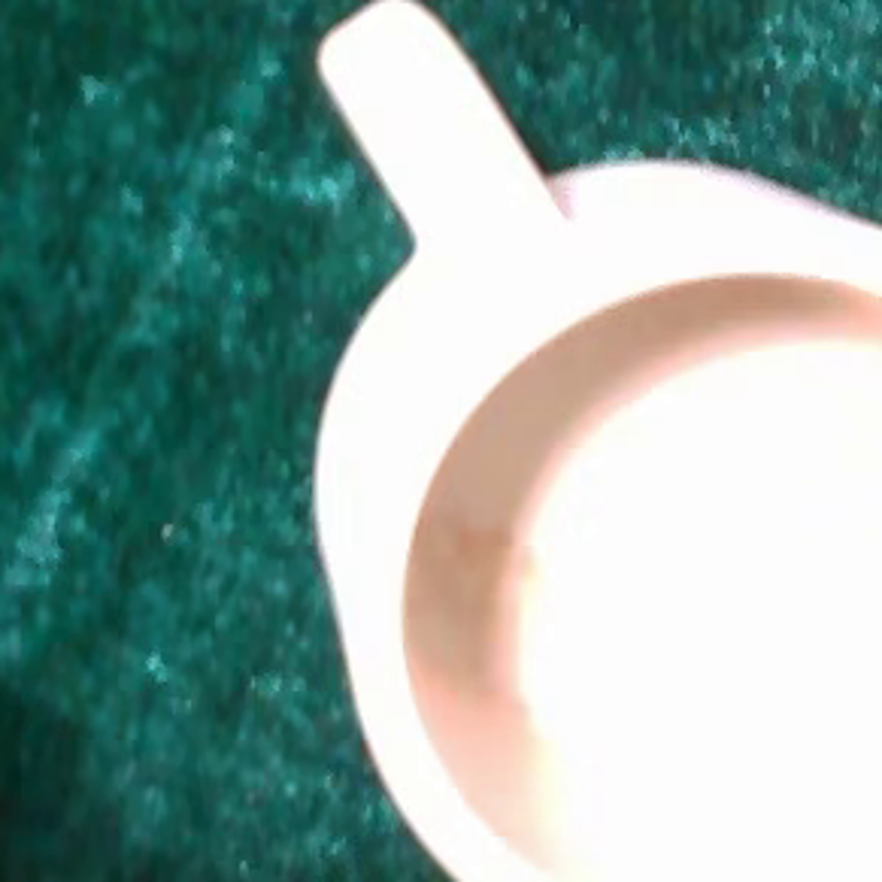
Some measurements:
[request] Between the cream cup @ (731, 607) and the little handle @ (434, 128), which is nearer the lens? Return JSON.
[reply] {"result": "little handle"}
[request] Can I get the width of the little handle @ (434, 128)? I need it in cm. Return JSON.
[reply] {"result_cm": 1.1}
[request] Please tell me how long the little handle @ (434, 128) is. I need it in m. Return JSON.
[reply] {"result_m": 0.020}
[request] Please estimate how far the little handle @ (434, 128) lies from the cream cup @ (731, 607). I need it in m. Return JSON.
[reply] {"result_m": 0.056}
